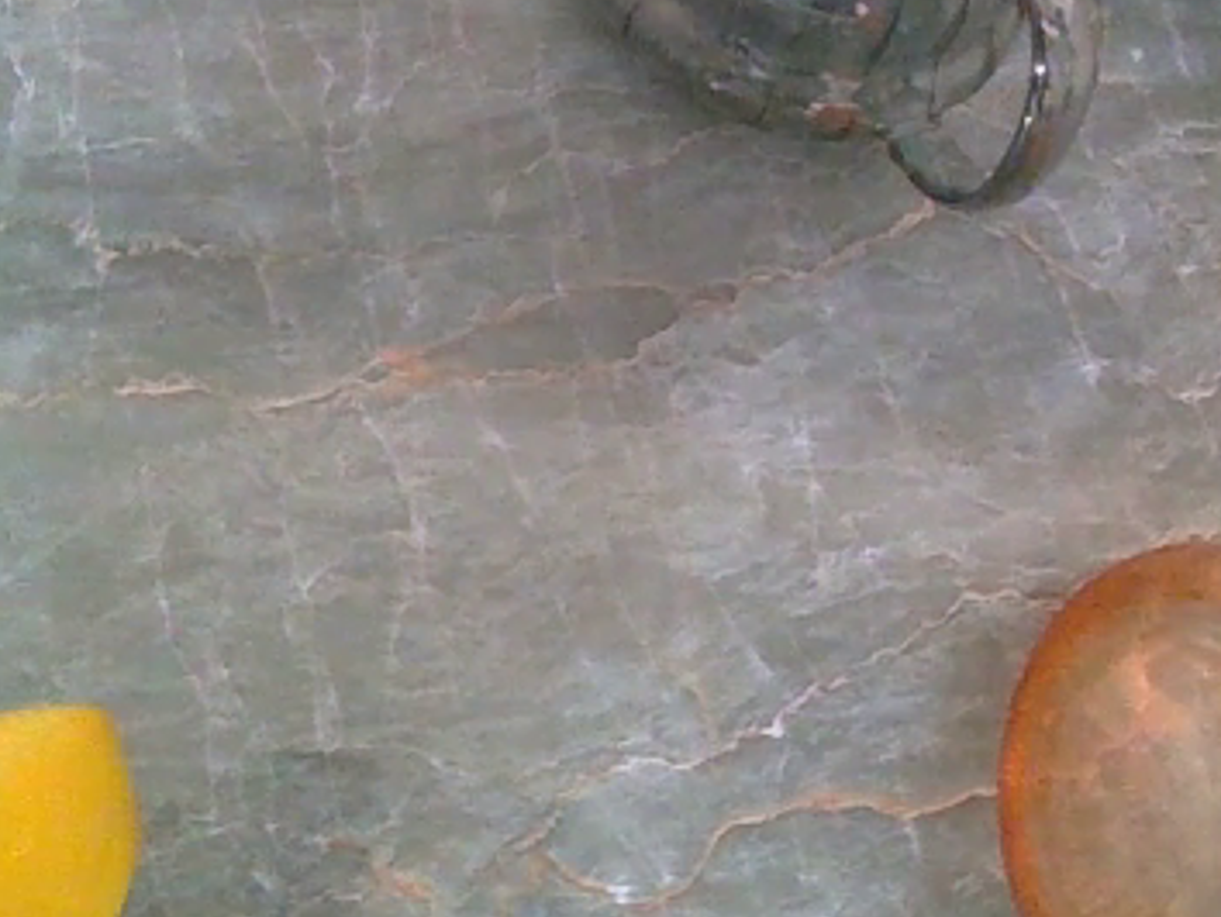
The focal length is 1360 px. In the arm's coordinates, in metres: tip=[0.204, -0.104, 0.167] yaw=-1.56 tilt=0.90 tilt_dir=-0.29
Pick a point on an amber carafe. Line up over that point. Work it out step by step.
Amber carafe: pixel (1153, 822)
Spot straight below the gripper: (475, 811)
Error right in the picture ≈ 0.135 m
Error up in the picture ≈ -0.001 m
Picture right, in the arm's axes = (cos(yaw), sin(yaw)) = (cos(-1.56), sin(-1.56)) = (0.011, -1.000)
Picture up, in the arm's axes = (-sin(yaw), cos(yaw)) = (1.000, 0.011)
Move = error right × picture right + error up × picture up = 0.135 × (0.011, -1.000) + (-0.001) × (1.000, 0.011) = (0.000, -0.135) m
Target = tip + move = (0.204, -0.104) + (0.000, -0.135) = (0.204, -0.239) m
Length of the move = √(0.000² + (-0.135)²) = 0.135 m
Lined up already (within 0.02 m)? 0.135 ≥ 0.02, so no
